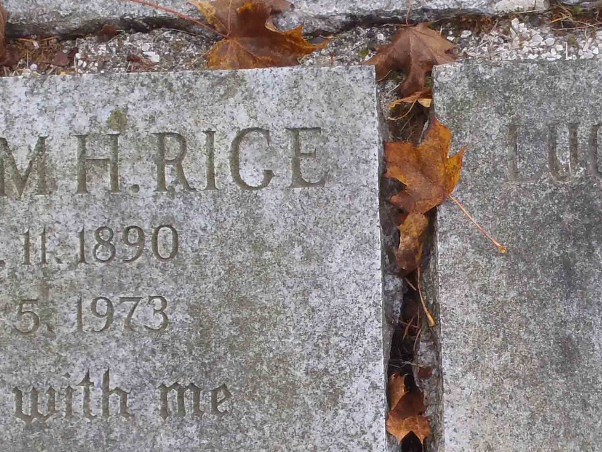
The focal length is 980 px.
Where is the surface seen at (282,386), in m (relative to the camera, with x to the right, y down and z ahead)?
(-0.03, 0.33, 2.03)

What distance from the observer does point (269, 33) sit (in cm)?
226

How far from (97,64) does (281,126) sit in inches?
23.3

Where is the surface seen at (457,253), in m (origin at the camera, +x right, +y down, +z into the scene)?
(0.33, 0.06, 2.02)

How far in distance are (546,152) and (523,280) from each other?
270 millimetres

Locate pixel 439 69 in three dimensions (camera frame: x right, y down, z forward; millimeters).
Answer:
(293, -331, 2055)

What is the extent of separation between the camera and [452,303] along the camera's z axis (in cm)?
202

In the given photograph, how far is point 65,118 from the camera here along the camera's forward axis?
2.11 metres

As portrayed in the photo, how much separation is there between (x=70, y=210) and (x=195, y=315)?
13.3 inches

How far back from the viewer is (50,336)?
2084 millimetres

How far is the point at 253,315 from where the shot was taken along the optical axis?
2.04 metres

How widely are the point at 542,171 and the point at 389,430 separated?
621 mm

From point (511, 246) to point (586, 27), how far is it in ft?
2.07

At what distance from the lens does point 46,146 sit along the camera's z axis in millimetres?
2113

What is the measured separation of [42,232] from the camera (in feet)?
6.86

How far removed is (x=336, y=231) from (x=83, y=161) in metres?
0.55

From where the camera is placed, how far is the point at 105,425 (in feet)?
6.79

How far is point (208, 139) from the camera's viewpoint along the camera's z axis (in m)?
2.07
